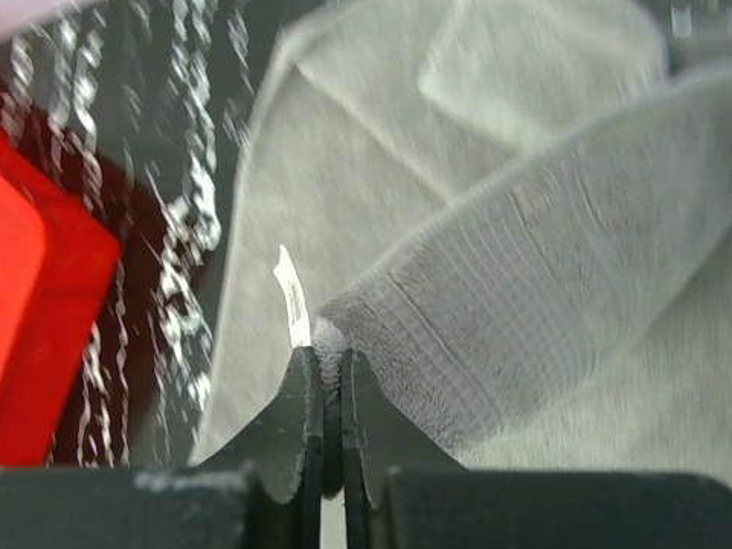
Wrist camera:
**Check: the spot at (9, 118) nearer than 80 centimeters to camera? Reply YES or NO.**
YES

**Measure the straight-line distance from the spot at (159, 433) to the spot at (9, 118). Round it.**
35 centimeters

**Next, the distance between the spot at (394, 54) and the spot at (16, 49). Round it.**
42 centimeters

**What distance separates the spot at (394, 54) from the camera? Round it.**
34 centimeters

